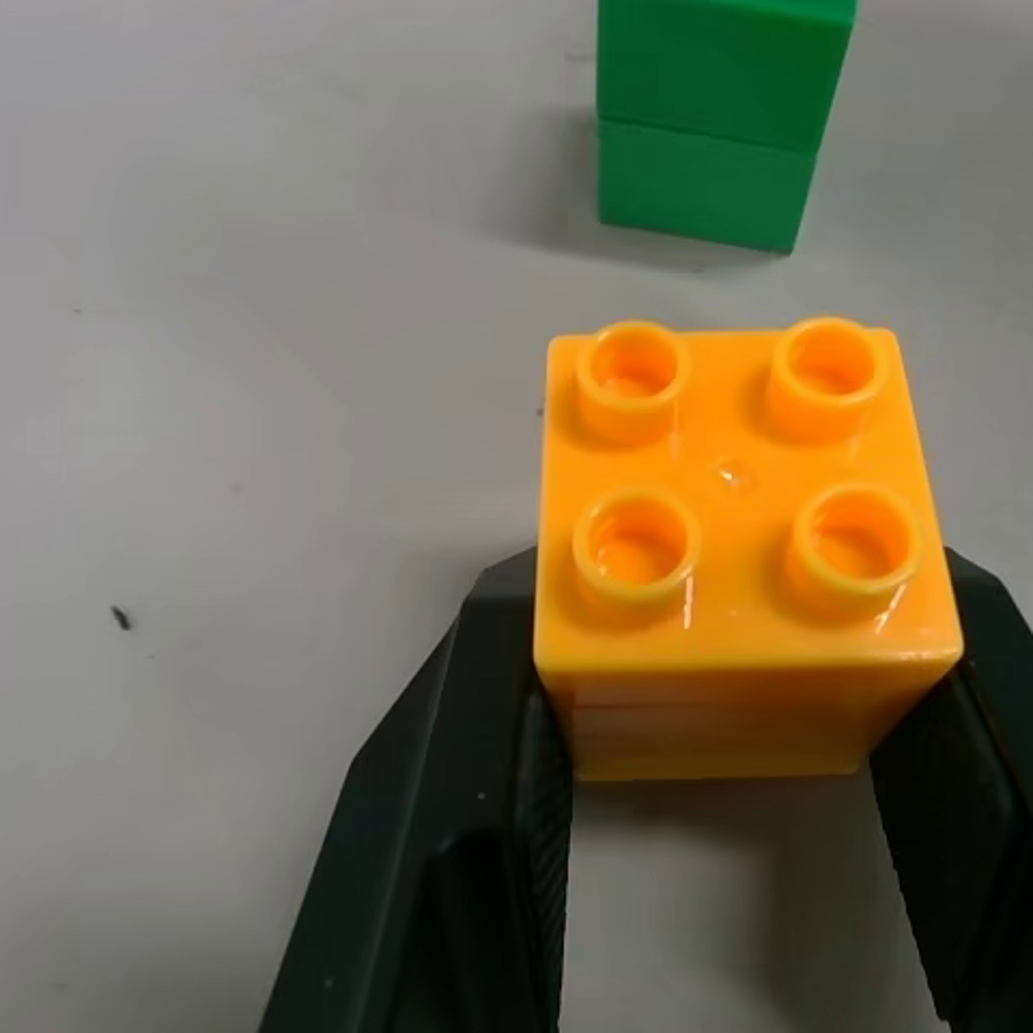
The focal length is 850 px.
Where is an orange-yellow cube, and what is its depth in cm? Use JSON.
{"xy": [732, 562], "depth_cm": 7.0}
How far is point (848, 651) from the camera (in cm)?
6.7
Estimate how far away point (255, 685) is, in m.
0.10
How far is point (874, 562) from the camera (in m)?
0.07
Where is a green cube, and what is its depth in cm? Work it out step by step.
Pixel: (719, 106)
Opposite edges: (599, 76), (838, 76)
Span in pixels = 838 − 599 = 239 px
Actual span ≈ 3.2 cm
Depth = focal length × actual span / span in pixels = 850 × 3.2 / 239 = 11.4 cm
